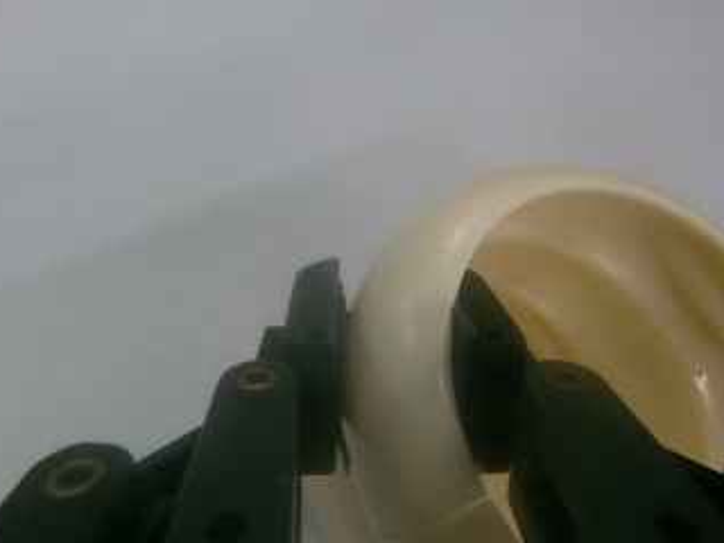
Does pixel (354, 62) or pixel (510, 424) sit farther from the camera?
=> pixel (354, 62)
What's the distance to pixel (109, 37) from the camera position?
=> 20.8 cm
Give an estimate of the distance between pixel (510, 424) and pixel (566, 315).
=> 7.9 cm
Range to pixel (566, 315)?
=> 14.1 cm
Pixel (281, 182) — depth?
=> 20.5 cm
